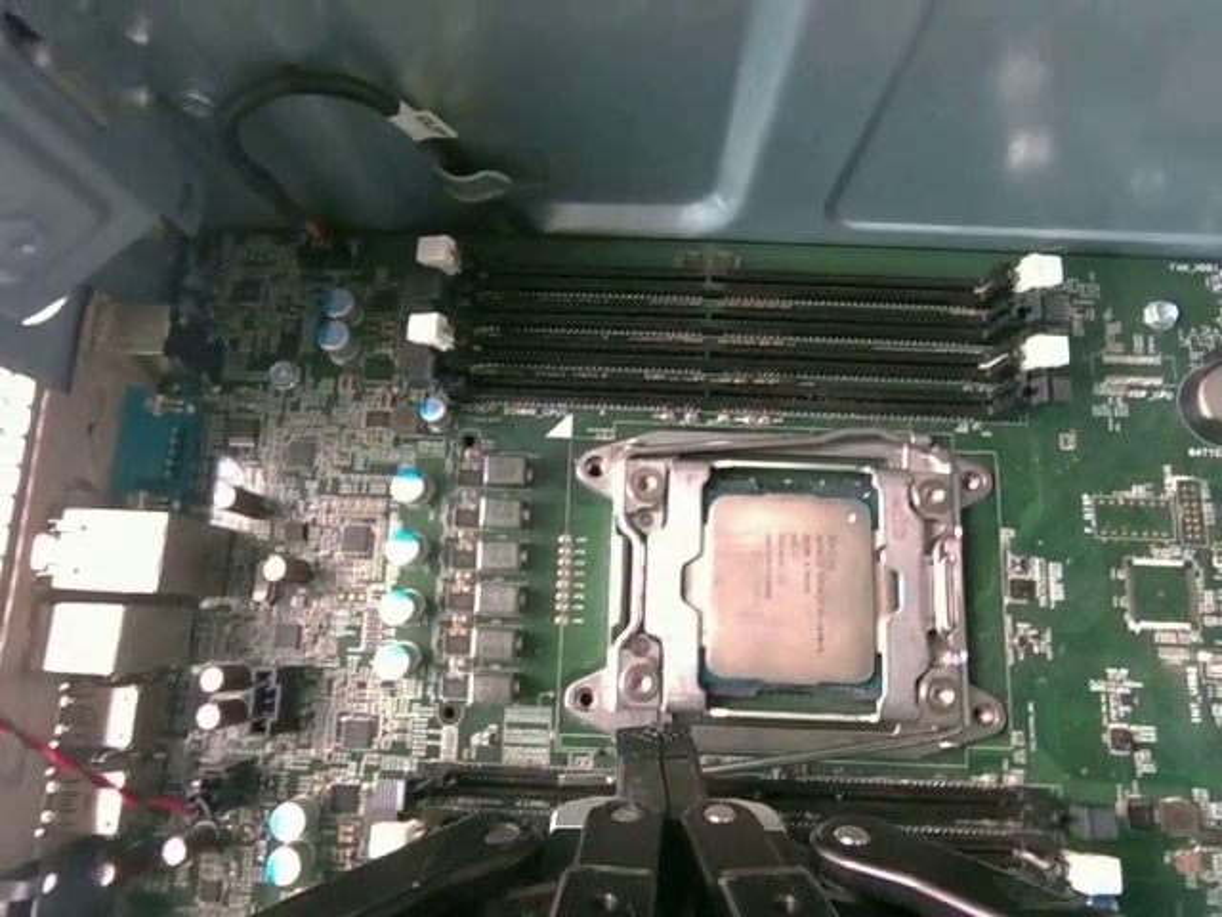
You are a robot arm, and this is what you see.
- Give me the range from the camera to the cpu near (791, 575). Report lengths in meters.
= 0.176
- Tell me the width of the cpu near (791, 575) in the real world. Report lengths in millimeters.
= 44
